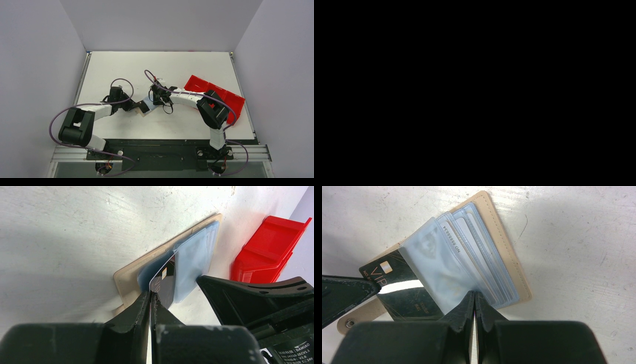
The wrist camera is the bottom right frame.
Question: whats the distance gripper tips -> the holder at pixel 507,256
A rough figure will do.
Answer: 5 cm

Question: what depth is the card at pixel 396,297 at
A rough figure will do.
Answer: 17 cm

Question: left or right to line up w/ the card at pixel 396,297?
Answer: left

